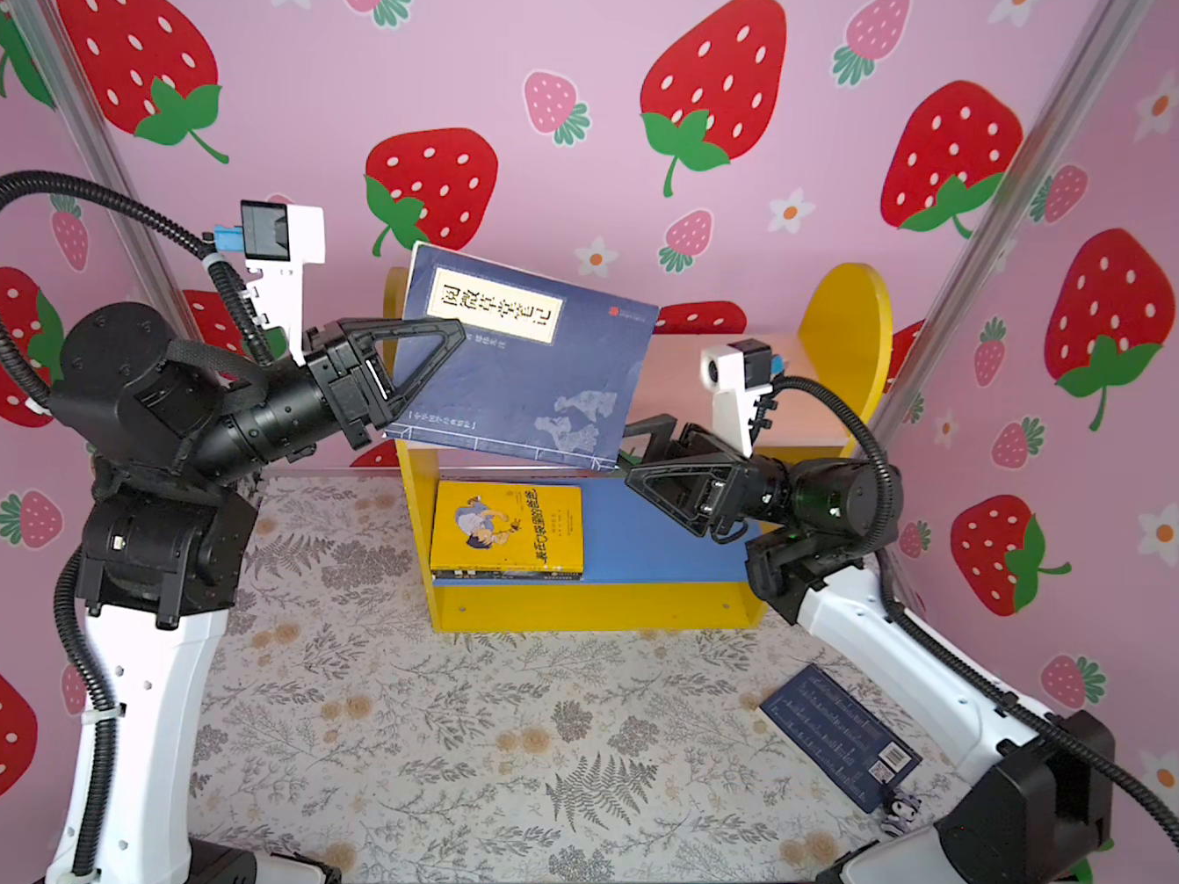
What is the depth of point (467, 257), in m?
0.416
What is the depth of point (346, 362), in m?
0.384
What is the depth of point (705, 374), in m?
0.519
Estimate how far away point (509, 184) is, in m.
0.886
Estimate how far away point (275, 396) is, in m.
0.403
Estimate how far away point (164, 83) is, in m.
0.785
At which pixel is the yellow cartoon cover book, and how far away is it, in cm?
(482, 532), 90.8 cm
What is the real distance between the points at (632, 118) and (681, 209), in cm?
14.2
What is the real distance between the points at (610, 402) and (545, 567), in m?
0.408
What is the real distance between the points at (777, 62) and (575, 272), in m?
0.350
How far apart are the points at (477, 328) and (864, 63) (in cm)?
70.2
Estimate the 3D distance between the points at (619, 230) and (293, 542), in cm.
74.0
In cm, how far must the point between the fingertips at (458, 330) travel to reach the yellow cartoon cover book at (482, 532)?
48.7
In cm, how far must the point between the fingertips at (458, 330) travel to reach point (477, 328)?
1.3
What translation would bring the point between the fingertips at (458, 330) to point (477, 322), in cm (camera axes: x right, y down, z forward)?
1.4, -0.4, -0.4
